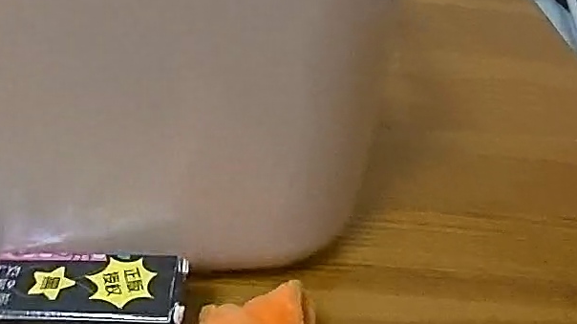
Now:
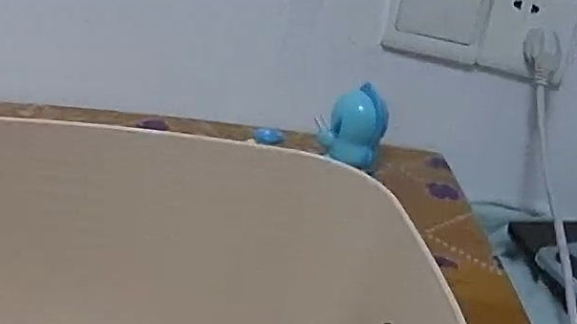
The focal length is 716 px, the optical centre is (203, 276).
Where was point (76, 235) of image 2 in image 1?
out of view
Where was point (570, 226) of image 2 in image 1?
out of view
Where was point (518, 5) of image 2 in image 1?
out of view
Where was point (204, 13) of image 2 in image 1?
out of view
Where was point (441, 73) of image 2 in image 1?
out of view
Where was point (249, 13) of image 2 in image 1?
out of view
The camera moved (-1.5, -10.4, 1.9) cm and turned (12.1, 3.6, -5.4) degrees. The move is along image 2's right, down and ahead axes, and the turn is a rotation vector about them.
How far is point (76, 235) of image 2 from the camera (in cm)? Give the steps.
Match in image 1: out of view, so can't triangulate
Estimated depth: about 29.6 cm
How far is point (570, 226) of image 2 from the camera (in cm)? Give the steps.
Match in image 1: out of view, so can't triangulate
Estimated depth: about 58.9 cm
